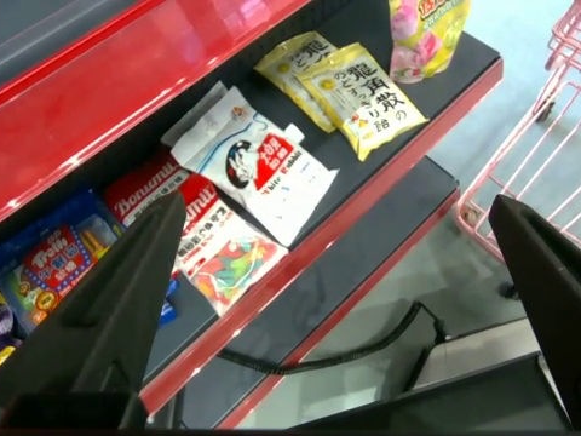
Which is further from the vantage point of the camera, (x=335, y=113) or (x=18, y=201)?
(x=335, y=113)

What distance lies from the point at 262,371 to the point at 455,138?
2.782 feet

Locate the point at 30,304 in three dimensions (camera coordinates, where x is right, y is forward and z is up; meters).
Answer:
(-0.335, 0.528, -0.113)

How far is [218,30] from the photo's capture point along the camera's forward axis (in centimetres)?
19.6

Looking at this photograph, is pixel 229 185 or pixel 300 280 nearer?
pixel 229 185

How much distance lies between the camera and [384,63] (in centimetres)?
67.1

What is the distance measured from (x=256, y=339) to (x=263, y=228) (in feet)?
1.394

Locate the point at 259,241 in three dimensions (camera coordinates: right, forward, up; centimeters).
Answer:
(-4.2, 55.6, -3.4)

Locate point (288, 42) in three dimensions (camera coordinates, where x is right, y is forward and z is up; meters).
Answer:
(-0.002, 0.699, 0.304)

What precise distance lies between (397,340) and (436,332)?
0.324ft

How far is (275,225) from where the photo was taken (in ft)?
1.854

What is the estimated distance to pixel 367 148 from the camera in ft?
1.979

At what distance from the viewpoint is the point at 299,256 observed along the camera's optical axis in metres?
0.575

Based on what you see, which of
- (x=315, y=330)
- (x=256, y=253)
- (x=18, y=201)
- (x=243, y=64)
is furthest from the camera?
(x=315, y=330)

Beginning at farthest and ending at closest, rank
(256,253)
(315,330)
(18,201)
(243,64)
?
(315,330), (243,64), (256,253), (18,201)

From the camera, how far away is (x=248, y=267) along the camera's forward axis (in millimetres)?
547

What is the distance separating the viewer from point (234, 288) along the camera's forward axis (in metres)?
0.540

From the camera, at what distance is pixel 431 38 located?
60.4 cm

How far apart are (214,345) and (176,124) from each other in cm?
34.6

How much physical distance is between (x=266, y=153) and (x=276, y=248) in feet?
0.458

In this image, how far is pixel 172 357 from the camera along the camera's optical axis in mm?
520

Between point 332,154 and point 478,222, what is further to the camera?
point 478,222

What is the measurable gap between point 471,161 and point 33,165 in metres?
1.145
